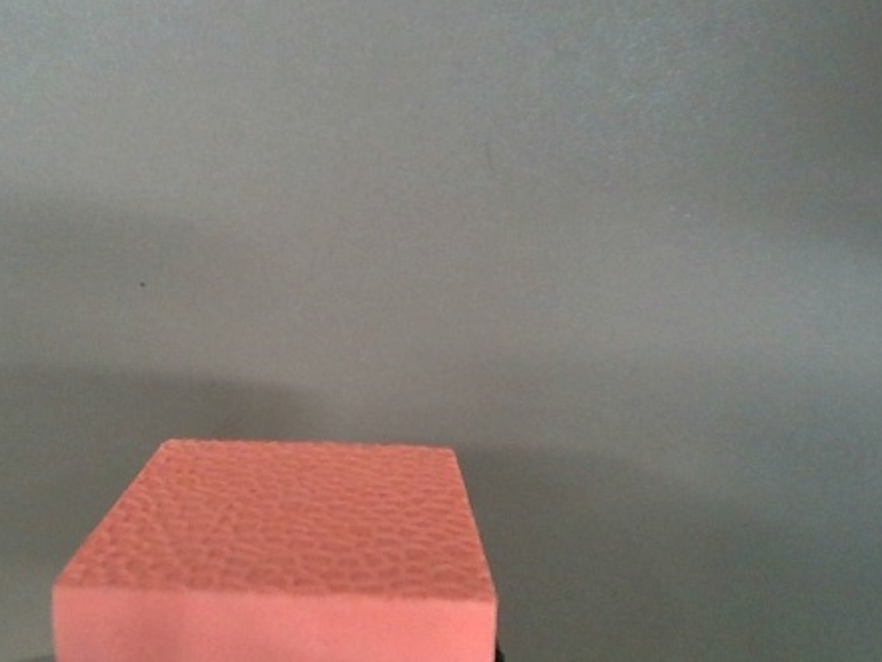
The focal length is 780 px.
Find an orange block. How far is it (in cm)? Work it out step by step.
Position in the image: (277, 610)
Edges: (57, 631), (494, 631)
Apparent size = 494 - 57 = 437 px
Physical size ~ 5.9 cm
Depth = focal length * physical size / apparent size = 780 * 5.9 / 437 = 10.5 cm
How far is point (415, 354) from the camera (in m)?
0.24
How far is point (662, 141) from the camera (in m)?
0.22
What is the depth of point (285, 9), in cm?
21.5
